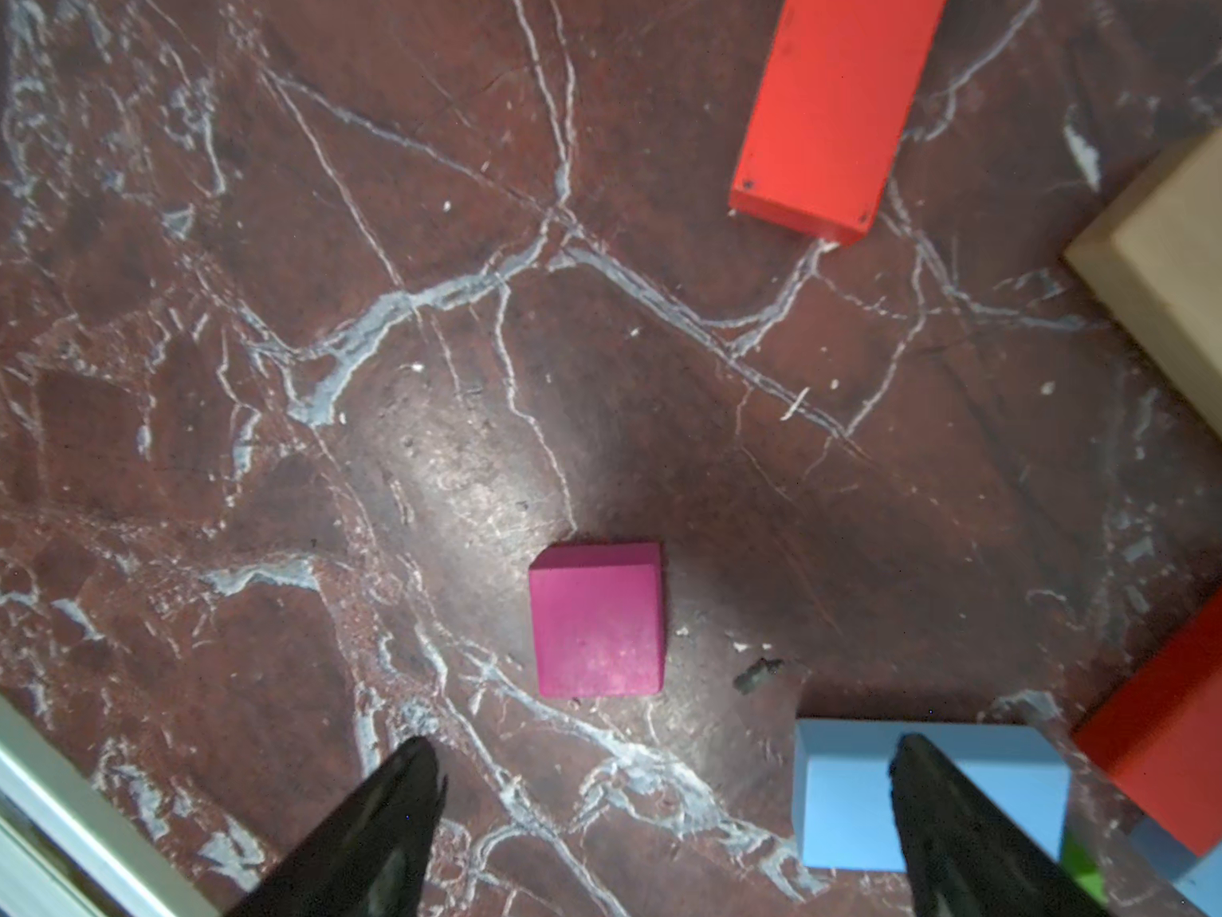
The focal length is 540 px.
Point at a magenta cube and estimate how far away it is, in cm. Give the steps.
Position in the image: (596, 585)
Endpoints: (532, 623), (663, 617)
Apparent size = √((663 - 532)² + (623 - 617)²) = 131 px
Physical size ≈ 3.0 cm
Depth = focal length × physical size / apparent size = 540 × 3.0 / 131 = 12.4 cm
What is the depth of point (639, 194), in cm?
12.4
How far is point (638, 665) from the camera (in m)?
0.125
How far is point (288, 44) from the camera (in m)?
0.122
